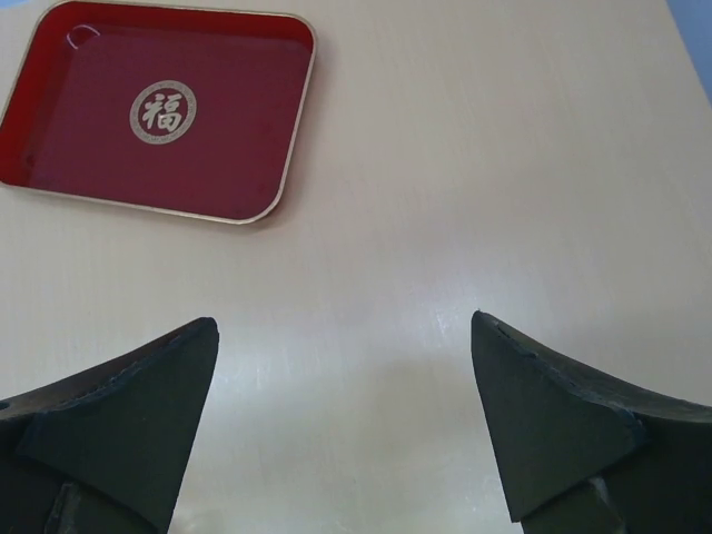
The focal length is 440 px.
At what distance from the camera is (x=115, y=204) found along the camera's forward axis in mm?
310

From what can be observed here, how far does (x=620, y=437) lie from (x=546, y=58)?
0.33m

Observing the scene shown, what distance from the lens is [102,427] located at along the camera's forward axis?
83 millimetres

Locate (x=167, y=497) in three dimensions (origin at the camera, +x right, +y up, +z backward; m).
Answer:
(-0.048, -0.057, -0.110)

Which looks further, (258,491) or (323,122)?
(323,122)

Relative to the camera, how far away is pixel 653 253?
280 mm

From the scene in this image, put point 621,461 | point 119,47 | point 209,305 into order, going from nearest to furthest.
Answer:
point 621,461, point 209,305, point 119,47

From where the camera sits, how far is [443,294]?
28.9 cm

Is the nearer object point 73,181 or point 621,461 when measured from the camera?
point 621,461

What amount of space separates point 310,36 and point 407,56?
0.242 ft

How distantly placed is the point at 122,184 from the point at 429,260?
0.24 meters

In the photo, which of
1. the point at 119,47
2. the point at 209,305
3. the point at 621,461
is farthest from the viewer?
the point at 119,47

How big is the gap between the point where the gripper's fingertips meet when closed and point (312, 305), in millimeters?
151

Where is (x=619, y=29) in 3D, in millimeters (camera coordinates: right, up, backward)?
(190, 175, -316)

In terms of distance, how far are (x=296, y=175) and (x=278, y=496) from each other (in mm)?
216

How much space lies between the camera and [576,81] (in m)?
0.31

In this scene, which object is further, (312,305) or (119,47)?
(119,47)

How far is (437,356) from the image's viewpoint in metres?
0.28

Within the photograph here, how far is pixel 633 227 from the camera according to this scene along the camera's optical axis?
0.28m

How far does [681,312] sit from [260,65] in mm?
341

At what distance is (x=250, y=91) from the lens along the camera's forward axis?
0.34m

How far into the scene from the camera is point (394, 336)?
28.7cm

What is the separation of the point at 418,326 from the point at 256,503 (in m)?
0.15

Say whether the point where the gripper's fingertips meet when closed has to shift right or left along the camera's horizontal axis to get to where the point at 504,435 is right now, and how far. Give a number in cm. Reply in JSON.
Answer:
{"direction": "right", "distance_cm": 4.4}

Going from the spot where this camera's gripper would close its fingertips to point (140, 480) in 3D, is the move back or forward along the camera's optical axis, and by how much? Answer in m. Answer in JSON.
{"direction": "back", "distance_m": 0.053}

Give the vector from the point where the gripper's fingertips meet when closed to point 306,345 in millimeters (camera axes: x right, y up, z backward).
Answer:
(-29, -31, -143)

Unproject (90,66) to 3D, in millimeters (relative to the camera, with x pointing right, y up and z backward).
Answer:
(-220, 168, -358)
